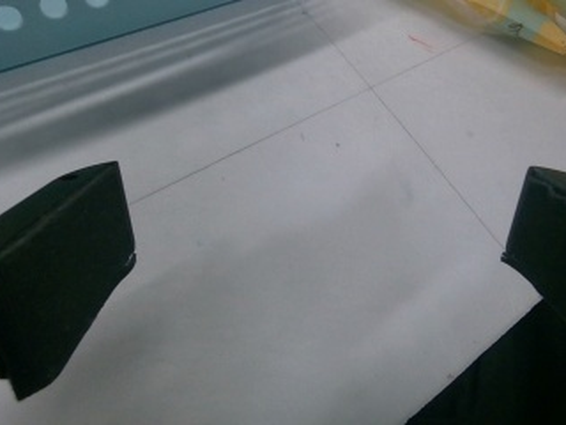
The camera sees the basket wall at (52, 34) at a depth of 14.4 centimetres.
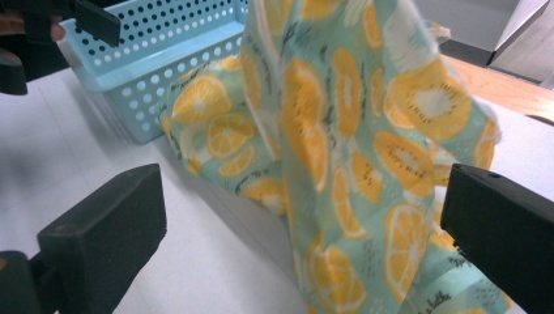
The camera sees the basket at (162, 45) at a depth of 46.3 centimetres.
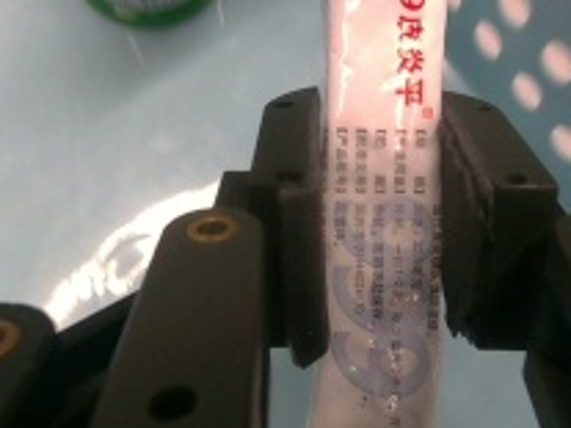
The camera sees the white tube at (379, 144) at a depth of 8.9 centimetres.
